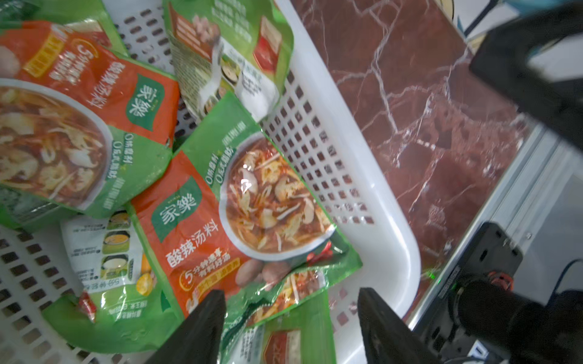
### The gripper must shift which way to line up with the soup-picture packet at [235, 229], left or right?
left

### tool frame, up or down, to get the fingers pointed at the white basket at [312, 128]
up

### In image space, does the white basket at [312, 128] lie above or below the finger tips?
above

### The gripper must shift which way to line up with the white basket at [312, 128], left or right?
right

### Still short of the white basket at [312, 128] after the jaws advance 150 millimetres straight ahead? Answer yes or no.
no

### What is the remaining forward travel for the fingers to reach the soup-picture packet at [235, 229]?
0.065 metres

